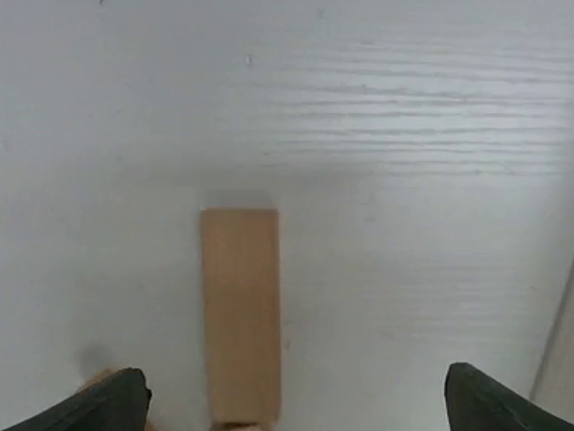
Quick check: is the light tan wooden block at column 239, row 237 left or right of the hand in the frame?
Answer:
Left
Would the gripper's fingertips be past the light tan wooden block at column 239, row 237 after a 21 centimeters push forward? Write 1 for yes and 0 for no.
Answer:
1
